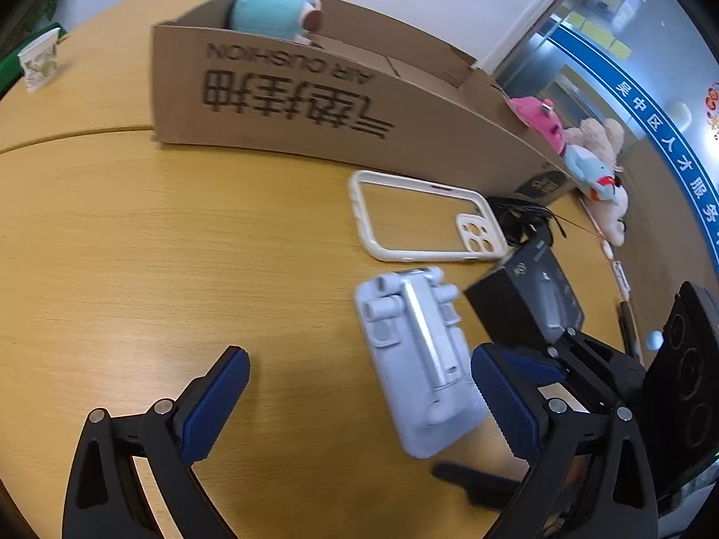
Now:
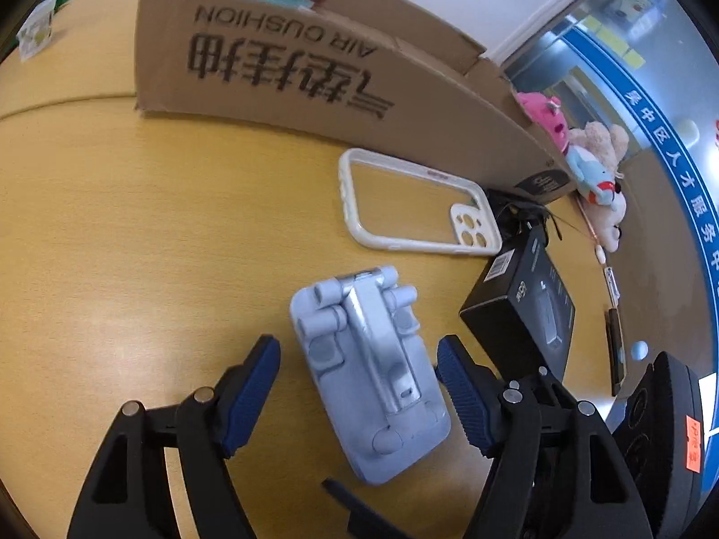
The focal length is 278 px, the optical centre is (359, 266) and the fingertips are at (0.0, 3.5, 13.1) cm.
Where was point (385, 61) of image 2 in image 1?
[383, 86]
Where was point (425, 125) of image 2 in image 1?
[425, 142]
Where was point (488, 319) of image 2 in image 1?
[501, 318]
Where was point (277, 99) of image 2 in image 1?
[286, 127]
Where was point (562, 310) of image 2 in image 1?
[569, 308]
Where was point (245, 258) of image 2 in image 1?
[268, 274]
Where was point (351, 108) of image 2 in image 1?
[355, 132]
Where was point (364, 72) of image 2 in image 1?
[364, 98]
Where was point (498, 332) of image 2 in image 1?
[512, 331]
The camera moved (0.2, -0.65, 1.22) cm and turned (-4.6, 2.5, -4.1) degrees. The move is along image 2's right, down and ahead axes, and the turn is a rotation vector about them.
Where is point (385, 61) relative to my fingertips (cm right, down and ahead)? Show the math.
Match in image 1: (383, 86)
Lens distortion: too large to triangulate
Estimated depth: about 12.2 cm
Right of the camera: about 1.5 cm
Down from the camera: about -11.3 cm
Offset = (right, down, depth) - fingertips = (1.5, -11.3, 12.2) - (0.0, 3.5, 13.1) = (1.5, -14.8, -0.9) cm
Would the fingertips close on that exact spot? no
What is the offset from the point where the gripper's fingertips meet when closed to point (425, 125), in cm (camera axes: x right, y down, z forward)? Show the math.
Match in image 1: (425, 142)
Lens distortion: too large to triangulate
Estimated depth: about 17.5 cm
Right of the camera: about 4.7 cm
Down from the camera: about -10.0 cm
Offset = (right, down, depth) - fingertips = (4.7, -10.0, 17.5) - (0.0, 3.5, 13.1) = (4.7, -13.5, 4.4) cm
Would the fingertips close on that exact spot? no
